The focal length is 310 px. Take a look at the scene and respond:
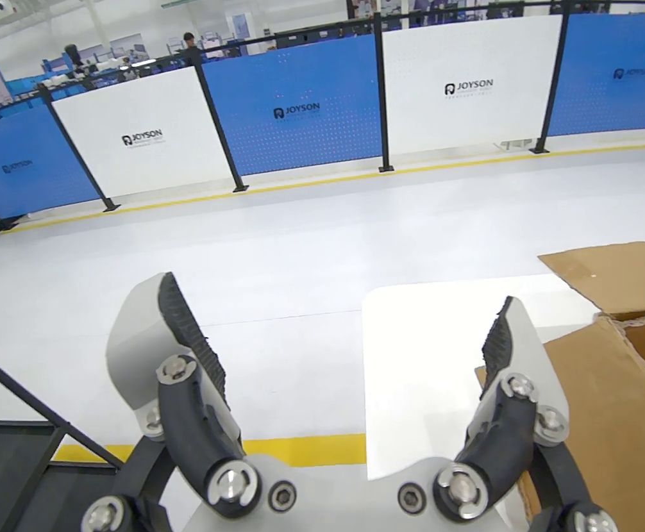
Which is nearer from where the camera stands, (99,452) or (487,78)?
(99,452)

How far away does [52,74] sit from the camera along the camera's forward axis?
4.600 metres

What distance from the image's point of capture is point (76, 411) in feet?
4.139

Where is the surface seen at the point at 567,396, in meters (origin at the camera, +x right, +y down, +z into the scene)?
(0.195, 0.103, 0.219)

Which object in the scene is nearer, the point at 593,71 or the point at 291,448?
the point at 291,448

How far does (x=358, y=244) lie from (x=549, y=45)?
2207 mm

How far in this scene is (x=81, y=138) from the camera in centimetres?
271.7

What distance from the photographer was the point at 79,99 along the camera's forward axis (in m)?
2.535

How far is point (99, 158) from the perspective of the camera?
281.8 cm

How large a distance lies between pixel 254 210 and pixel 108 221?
1.426 meters

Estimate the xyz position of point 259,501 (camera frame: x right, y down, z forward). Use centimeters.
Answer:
(-1.2, 4.5, 5.6)

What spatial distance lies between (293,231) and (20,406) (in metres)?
1.657

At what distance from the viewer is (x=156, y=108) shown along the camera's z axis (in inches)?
101.13

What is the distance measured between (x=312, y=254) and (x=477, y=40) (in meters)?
2.058

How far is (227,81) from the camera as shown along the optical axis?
2.445 metres

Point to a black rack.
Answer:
[9,451]

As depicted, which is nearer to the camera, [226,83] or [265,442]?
[265,442]

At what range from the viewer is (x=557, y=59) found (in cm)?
225.2
